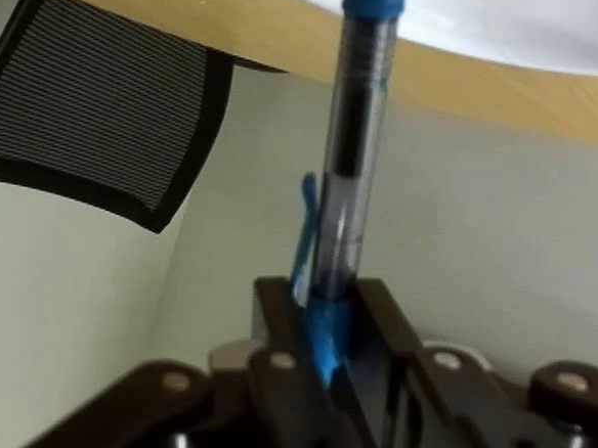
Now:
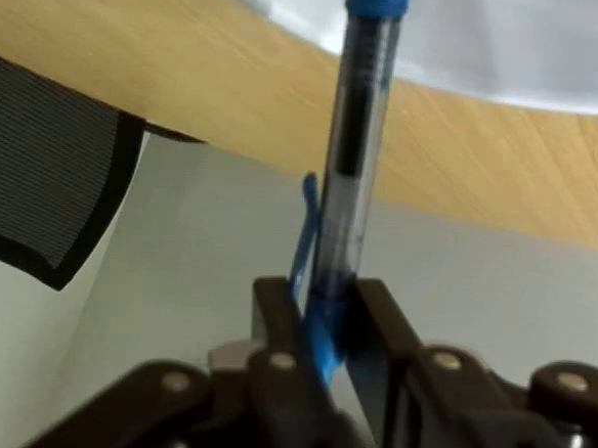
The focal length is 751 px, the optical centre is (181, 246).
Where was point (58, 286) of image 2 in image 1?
[157, 229]
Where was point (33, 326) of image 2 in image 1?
[128, 267]
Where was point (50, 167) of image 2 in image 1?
[144, 111]
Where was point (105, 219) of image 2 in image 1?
[200, 159]
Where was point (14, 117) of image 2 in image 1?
[106, 63]
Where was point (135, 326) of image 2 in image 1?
[230, 262]
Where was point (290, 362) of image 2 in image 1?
on the gripper
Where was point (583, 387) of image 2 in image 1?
on the gripper
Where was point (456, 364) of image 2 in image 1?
on the gripper
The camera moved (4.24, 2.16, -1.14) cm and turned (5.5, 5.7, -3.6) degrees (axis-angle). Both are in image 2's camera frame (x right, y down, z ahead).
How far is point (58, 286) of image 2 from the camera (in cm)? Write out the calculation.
Same point in image 1: (157, 229)
Lens distortion: small
Without the rotation = (157, 229) rotated by (-5.5, -5.7, 3.6) degrees = (80, 298)
Shift in x = 80 - 58 = 22 px
Pixels from centre = 80 - 181 = -101 px
Depth = (focal length * move right - pixels from centre * move ahead) / shift = (751 * 4.24 - (-101) * (-1.14)) / 22 = (3184.24 - 115.14) / 22 = 3069.1 / 22 = 139.5 cm
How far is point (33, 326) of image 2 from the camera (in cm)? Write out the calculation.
Same point in image 1: (128, 267)
Lens distortion: small
Without the rotation = (128, 267) rotated by (-5.5, -5.7, 3.6) degrees = (48, 334)
Shift in x = 48 - 33 = 15 px
Pixels from centre = 48 - 181 = -133 px
Depth = (focal length * move right - pixels from centre * move ahead) / shift = (751 * 4.24 - (-133) * (-1.14)) / 15 = (3184.24 - 151.62) / 15 = 3032.62 / 15 = 202.2 cm
